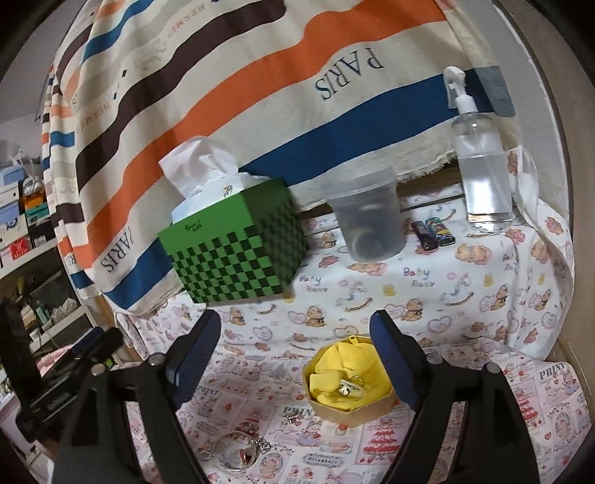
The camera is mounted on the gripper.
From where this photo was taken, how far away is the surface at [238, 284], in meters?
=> 0.292 meters from the camera.
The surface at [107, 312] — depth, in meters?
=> 1.042 meters, roughly.
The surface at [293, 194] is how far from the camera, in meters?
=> That's 0.351 meters.
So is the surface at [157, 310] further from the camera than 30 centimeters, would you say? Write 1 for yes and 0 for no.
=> 1
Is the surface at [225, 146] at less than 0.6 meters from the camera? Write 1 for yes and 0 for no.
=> 1
